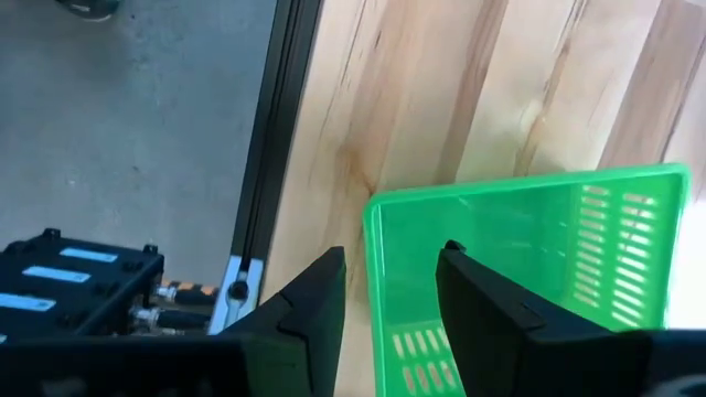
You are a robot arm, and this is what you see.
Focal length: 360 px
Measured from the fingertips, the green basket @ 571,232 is 17.3 centimetres away.
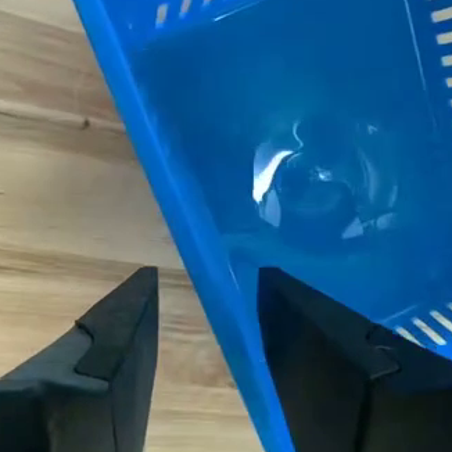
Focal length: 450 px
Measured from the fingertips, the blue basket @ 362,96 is 8.1 centimetres away.
